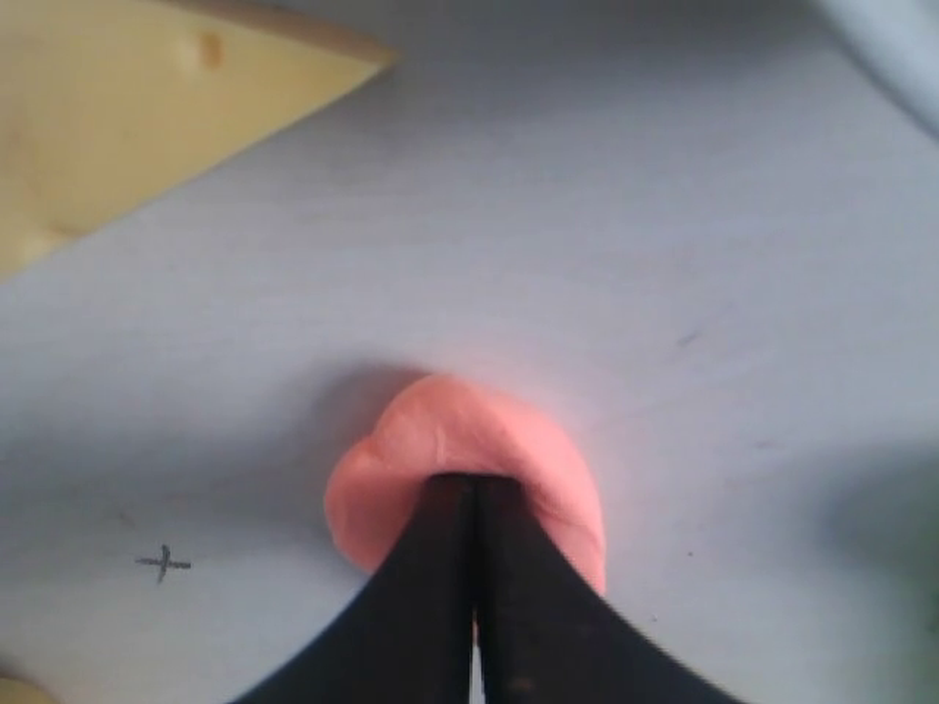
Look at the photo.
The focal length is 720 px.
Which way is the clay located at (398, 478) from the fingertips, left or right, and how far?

left: 13mm

